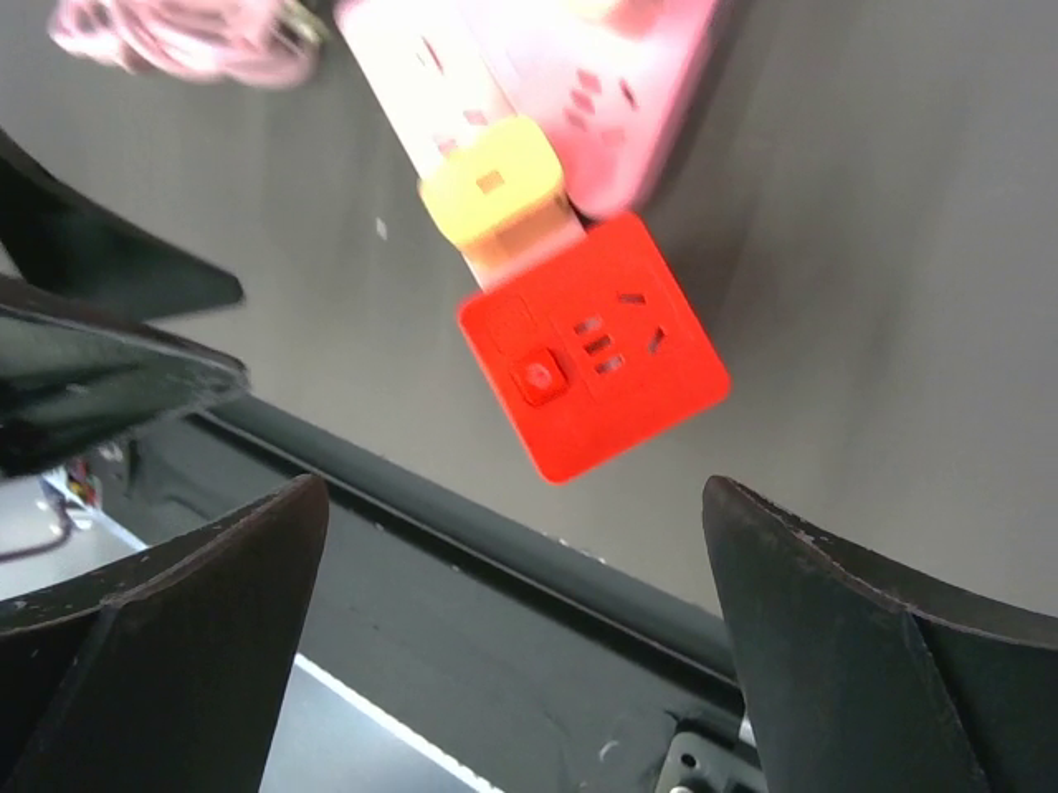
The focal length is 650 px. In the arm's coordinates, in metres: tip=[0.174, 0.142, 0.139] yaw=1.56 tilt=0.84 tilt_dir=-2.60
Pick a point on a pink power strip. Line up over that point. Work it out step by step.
Pink power strip: pixel (600, 70)
Going straight down, the gripper lands at: (581, 453)
Offset right in the image: about -0.021 m (measured in the arm's xy plane; from this camera angle, the point appears right of the landing spot)
Offset up in the image: about 0.117 m
Image right, in the arm's axes = (cos(yaw), sin(yaw)) = (cos(1.56), sin(1.56)) = (0.011, 1.000)
Image up, in the arm's axes = (-sin(yaw), cos(yaw)) = (-1.000, 0.011)
Move = offset right * image right + offset up * image up = -0.021 * (0.011, 1.000) + 0.117 * (-1.000, 0.011) = (-0.117, -0.020) m
Goal = tip + move = (0.174, 0.142) + (-0.117, -0.020) = (0.057, 0.122) m
Length of the move = sqrt((-0.117)^2 + (-0.020)^2) = 0.119 m
Lined up before the move (within 0.02 m)? 0.119 >= 0.02, so no
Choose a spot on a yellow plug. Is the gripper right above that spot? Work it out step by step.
Yellow plug: pixel (498, 180)
Going straight down, the gripper lands at: (581, 453)
Offset right in the image: about -0.040 m
Offset up in the image: about 0.078 m
Image right, in the arm's axes = (cos(yaw), sin(yaw)) = (cos(1.56), sin(1.56)) = (0.011, 1.000)
Image up, in the arm's axes = (-sin(yaw), cos(yaw)) = (-1.000, 0.011)
Move = offset right * image right + offset up * image up = -0.040 * (0.011, 1.000) + 0.078 * (-1.000, 0.011) = (-0.078, -0.039) m
Goal = tip + move = (0.174, 0.142) + (-0.078, -0.039) = (0.096, 0.103) m
Length of the move = sqrt((-0.078)^2 + (-0.039)^2) = 0.087 m
Lined up (within 0.02 m)? 0.087 >= 0.02, so no
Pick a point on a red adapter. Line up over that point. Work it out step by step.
Red adapter: pixel (597, 356)
Going straight down, the gripper lands at: (581, 453)
Offset right in the image: about 0.001 m
Offset up in the image: about 0.027 m
Image right, in the arm's axes = (cos(yaw), sin(yaw)) = (cos(1.56), sin(1.56)) = (0.011, 1.000)
Image up, in the arm's axes = (-sin(yaw), cos(yaw)) = (-1.000, 0.011)
Move = offset right * image right + offset up * image up = 0.001 * (0.011, 1.000) + 0.027 * (-1.000, 0.011) = (-0.027, 0.001) m
Goal = tip + move = (0.174, 0.142) + (-0.027, 0.001) = (0.147, 0.143) m
Length of the move = sqrt((-0.027)^2 + 0.001^2) = 0.027 m
Lined up before the move (within 0.02 m)? 0.027 >= 0.02, so no
